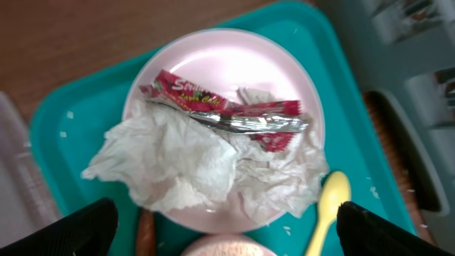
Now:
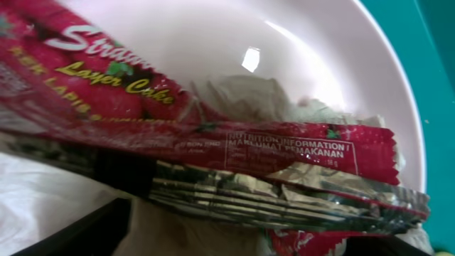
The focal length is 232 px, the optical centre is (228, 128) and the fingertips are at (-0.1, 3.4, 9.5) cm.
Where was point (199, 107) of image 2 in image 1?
[231, 103]
